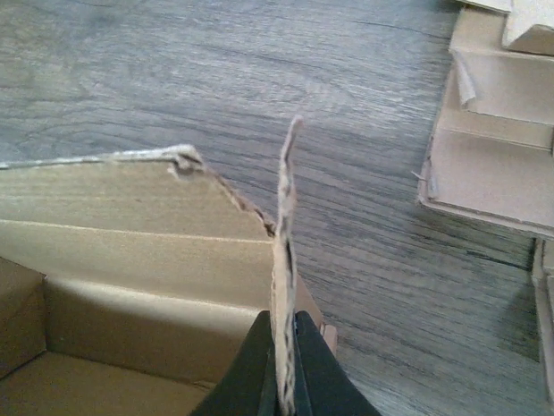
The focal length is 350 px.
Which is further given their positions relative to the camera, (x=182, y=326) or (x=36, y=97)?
(x=36, y=97)

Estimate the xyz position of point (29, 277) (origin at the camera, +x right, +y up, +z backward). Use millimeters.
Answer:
(-137, -39, -191)

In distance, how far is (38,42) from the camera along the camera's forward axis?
0.349 meters

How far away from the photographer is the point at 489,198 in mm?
156

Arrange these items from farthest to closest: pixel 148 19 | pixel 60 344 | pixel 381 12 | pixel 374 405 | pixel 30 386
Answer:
pixel 148 19, pixel 381 12, pixel 60 344, pixel 30 386, pixel 374 405

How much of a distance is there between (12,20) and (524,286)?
52.1 centimetres

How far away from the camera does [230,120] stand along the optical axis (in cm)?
24.7

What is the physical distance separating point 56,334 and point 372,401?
0.597 feet

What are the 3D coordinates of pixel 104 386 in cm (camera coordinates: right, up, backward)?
(-9.0, -9.3, -18.2)

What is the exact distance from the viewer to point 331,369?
0.062 m

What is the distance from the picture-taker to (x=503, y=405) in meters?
0.150

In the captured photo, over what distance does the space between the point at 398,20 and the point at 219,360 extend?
24.5 cm

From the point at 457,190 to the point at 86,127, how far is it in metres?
0.277

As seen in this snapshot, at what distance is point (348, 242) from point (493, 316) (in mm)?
77

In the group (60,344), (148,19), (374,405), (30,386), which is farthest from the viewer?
(148,19)

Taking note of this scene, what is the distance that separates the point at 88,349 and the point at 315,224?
0.150 m

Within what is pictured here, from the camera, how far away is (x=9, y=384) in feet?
0.618

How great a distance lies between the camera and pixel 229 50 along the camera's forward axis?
272 mm

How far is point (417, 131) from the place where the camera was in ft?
0.677

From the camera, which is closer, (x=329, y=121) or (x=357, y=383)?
(x=357, y=383)

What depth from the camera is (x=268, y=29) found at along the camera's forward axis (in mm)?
270

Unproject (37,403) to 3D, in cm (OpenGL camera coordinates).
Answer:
(-12.0, -9.9, -17.5)
